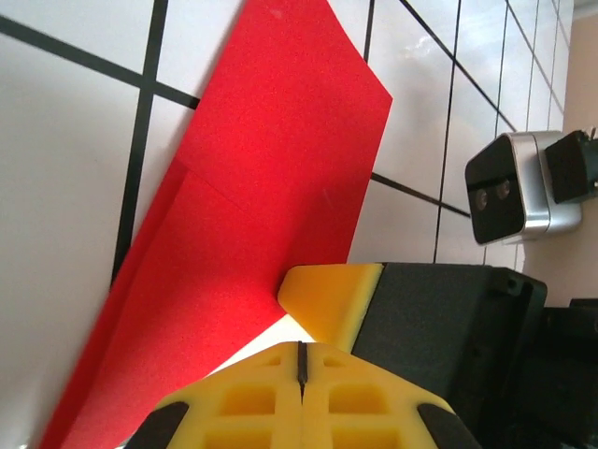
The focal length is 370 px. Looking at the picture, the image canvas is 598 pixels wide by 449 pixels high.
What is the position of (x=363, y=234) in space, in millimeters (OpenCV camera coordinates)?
(33, 4, 183)

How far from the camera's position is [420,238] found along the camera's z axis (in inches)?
8.96

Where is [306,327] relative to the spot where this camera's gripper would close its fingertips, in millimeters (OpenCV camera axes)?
(2, 0, 32)

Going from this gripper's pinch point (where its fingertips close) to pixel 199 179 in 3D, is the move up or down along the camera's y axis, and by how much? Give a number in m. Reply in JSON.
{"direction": "up", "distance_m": 0.049}

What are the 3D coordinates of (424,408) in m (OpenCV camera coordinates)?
(0.022, 0.031, 0.063)

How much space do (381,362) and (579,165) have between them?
0.323 ft

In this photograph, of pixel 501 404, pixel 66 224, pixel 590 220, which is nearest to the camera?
pixel 66 224

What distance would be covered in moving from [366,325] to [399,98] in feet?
0.45

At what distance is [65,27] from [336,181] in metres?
0.11

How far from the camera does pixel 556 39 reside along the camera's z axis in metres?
0.48

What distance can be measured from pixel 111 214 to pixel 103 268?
1.5cm

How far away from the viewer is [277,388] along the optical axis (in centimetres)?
7.0

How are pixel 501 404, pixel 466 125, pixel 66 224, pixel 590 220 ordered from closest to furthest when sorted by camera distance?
1. pixel 66 224
2. pixel 501 404
3. pixel 590 220
4. pixel 466 125

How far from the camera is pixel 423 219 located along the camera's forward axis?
0.23 m

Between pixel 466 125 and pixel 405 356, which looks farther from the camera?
pixel 466 125

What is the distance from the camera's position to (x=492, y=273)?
11.7cm

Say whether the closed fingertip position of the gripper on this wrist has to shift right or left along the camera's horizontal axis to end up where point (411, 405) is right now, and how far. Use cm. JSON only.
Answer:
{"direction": "right", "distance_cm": 1.8}

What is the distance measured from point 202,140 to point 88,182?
36mm

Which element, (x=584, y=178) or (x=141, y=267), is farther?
(x=584, y=178)

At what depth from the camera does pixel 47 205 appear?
0.09 metres

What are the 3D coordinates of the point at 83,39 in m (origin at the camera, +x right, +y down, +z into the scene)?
(-0.054, -0.047, 0.092)

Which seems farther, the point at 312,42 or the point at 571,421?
the point at 312,42

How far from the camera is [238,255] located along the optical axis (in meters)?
0.13

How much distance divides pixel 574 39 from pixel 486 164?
65.2 cm

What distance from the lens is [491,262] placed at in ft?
1.08

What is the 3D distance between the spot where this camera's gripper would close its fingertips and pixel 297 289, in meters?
0.04

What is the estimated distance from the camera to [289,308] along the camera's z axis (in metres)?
0.13
